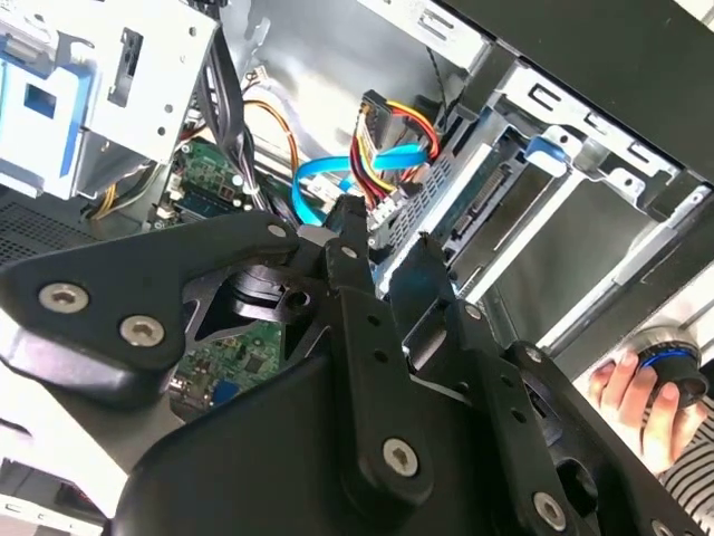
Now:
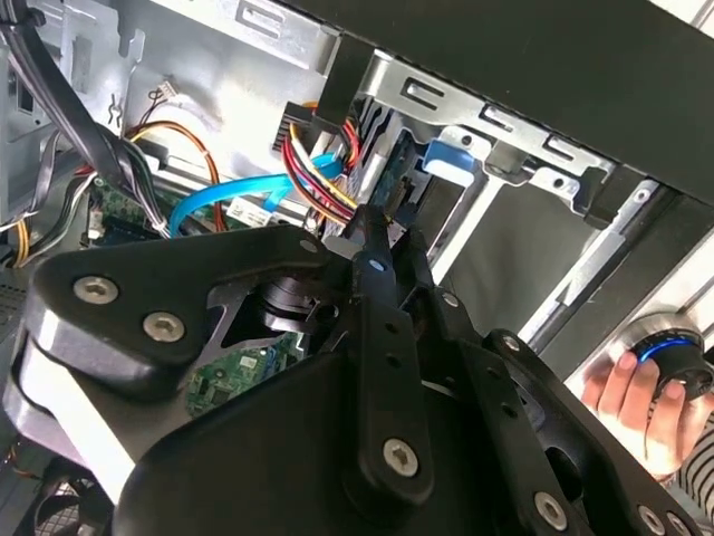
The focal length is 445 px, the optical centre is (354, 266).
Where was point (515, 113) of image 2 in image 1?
[615, 120]
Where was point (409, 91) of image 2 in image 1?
[535, 93]
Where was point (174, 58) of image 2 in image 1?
[272, 46]
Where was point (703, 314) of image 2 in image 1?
[702, 331]
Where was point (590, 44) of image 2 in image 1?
[682, 73]
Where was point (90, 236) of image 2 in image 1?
[172, 196]
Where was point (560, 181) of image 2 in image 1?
[630, 181]
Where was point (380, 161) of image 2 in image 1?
[487, 149]
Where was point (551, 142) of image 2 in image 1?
[634, 146]
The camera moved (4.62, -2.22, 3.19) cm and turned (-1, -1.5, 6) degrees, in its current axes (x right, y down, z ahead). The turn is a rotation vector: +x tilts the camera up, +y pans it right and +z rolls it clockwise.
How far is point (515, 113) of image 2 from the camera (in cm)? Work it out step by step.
Match in image 1: (615, 120)
Lens distortion: small
With the camera's turn undone = (615, 120) rotated by (1, 1.5, -6) degrees = (615, 81)
Disparity in x = 615 − 515 = 100 px
Pixels from centre = 615 − 354 = 261 px
Depth = (focal length × move right − pixels from centre × move ahead) ÷ disparity = (445 × 4.62 − 261 × 3.19) ÷ 100 = (2055.9 − 832.59) ÷ 100 = 1223.31 ÷ 100 = 12.2 cm
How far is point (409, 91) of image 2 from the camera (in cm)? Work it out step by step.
Match in image 1: (535, 93)
Lens distortion: small
With the camera's turn undone = (535, 93) rotated by (1, 1.5, -6) degrees = (530, 63)
Disparity in x = 530 − 409 = 121 px
Pixels from centre = 530 − 354 = 176 px
Depth = (focal length × move right − pixels from centre × move ahead) ÷ disparity = (445 × 4.62 − 176 × 3.19) ÷ 121 = (2055.9 − 561.44) ÷ 121 = 1494.46 ÷ 121 = 12.4 cm
